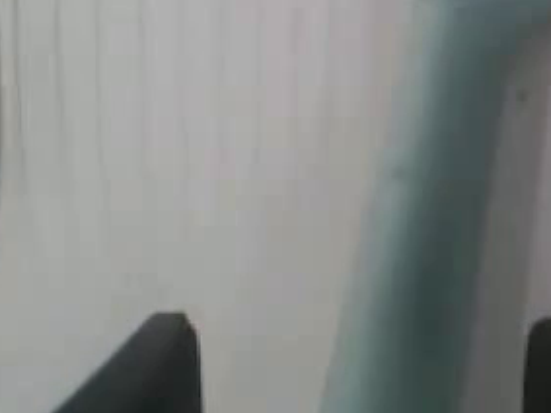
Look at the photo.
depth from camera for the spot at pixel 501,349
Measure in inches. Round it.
6 inches
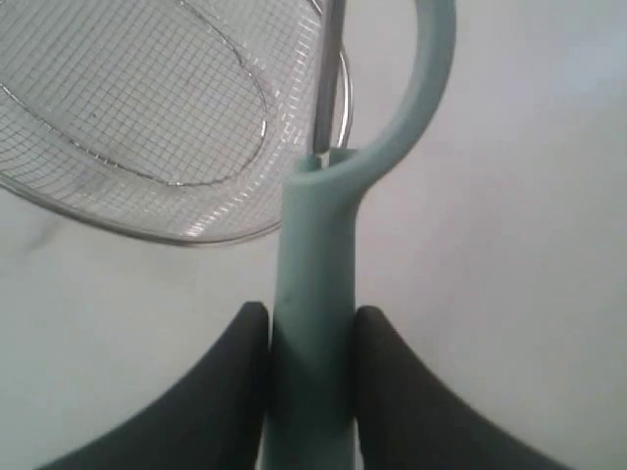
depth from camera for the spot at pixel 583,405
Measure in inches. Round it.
16 inches
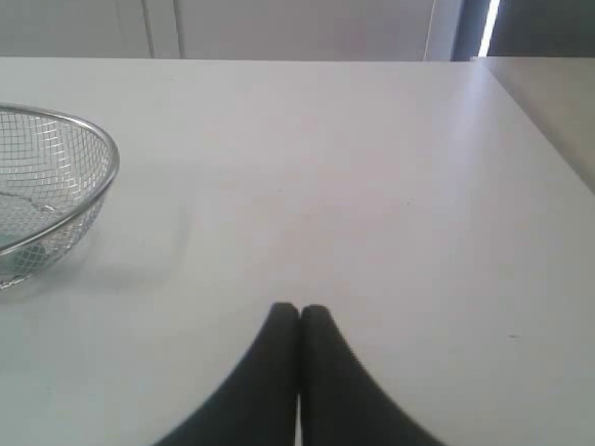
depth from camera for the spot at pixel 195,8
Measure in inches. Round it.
34 inches
